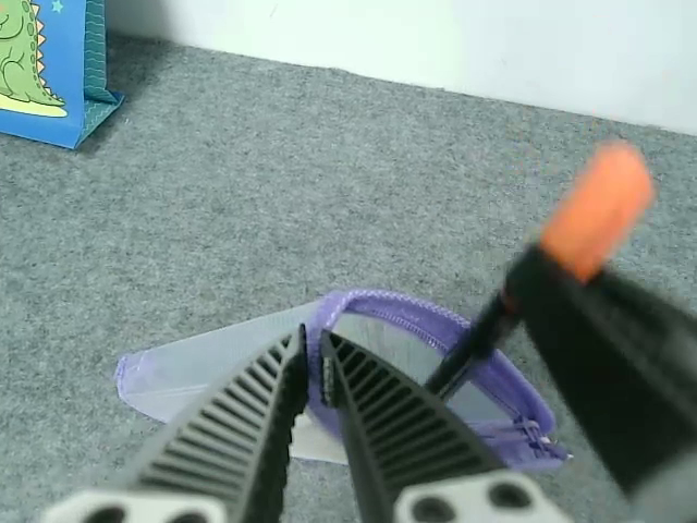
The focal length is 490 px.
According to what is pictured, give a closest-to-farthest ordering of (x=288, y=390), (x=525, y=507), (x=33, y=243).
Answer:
(x=525, y=507) < (x=288, y=390) < (x=33, y=243)

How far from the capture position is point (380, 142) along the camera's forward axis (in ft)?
1.116

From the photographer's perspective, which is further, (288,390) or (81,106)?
(81,106)

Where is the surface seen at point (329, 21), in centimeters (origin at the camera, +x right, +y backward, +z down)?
(-0.5, -34.4, -16.3)

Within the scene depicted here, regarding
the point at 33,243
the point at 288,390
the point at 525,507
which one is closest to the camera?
the point at 525,507

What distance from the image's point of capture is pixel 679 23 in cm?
33.1

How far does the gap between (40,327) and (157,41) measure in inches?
8.01

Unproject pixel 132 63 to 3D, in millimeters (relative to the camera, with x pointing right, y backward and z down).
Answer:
(-138, -336, -131)

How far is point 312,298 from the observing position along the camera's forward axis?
12.01 inches

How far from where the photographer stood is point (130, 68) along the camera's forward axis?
1.100 feet

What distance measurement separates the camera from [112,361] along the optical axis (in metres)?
0.274

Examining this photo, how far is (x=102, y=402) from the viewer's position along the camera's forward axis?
0.874ft

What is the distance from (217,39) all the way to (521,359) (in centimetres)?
29.4

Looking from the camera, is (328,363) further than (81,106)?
No

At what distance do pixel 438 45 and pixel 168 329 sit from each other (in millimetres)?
262

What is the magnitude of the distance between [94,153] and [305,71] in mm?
150

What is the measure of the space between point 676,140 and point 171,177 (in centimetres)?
36.3

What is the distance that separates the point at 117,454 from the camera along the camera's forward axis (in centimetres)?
26.0

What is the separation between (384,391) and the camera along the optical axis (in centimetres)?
10.8

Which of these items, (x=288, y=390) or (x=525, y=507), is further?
(x=288, y=390)

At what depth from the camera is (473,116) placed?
0.355m

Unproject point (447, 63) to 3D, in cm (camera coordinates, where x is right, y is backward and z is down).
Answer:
(7.9, -35.7, -13.9)

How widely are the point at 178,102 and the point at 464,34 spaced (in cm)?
20.2
